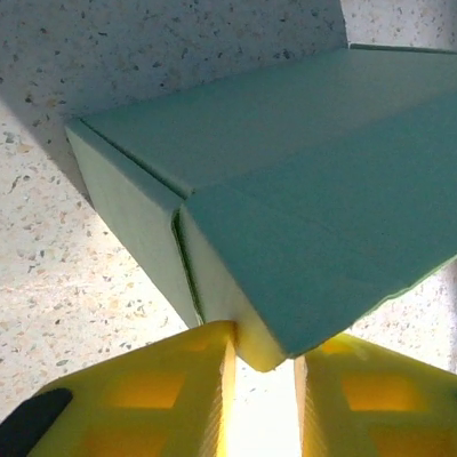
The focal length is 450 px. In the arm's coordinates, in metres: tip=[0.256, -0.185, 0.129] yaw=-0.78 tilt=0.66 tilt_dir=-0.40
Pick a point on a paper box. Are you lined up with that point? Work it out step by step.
Paper box: pixel (350, 171)
Where the gripper would land if lowered vertically: (190, 282)
Offset right in the picture ≈ 0.030 m
Offset up in the picture ≈ 0.032 m
Picture right, in the arm's axes = (cos(yaw), sin(yaw)) = (cos(-0.78), sin(-0.78)) = (0.711, -0.703)
Picture up, in the arm's axes = (-sin(yaw), cos(yaw)) = (0.703, 0.711)
Move = offset right × picture right + offset up × picture up = 0.030 × (0.711, -0.703) + 0.032 × (0.703, 0.711) = (0.044, 0.002) m
Target = tip + move = (0.256, -0.185) + (0.044, 0.002) = (0.300, -0.183) m
Length of the move = √(0.044² + 0.002²) = 0.044 m
Lined up (within 0.02 m)? 0.044 ≥ 0.02, so no
